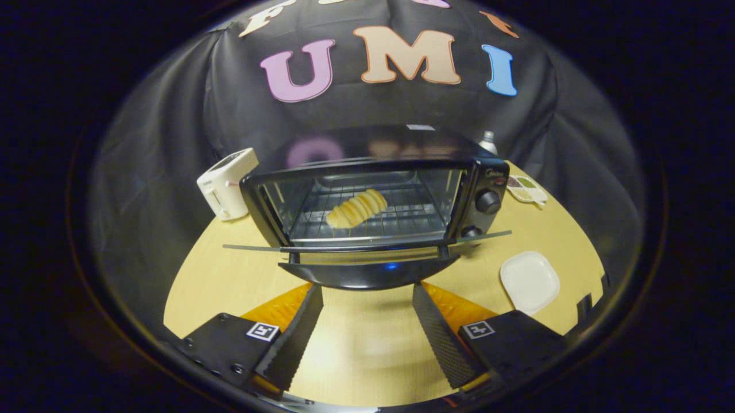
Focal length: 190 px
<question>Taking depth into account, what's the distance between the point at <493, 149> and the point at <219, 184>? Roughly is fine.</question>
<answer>approx 28 inches</answer>
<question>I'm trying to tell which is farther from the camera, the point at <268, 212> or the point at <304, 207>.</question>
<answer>the point at <304, 207></answer>
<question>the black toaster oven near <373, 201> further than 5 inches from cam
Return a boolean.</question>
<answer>True</answer>
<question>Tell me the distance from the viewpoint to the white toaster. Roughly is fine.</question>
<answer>14 inches or so.</answer>
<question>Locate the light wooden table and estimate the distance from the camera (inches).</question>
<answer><362, 344>, 7 inches</answer>
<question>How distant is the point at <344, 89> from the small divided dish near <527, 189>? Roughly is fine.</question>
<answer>Around 27 inches.</answer>
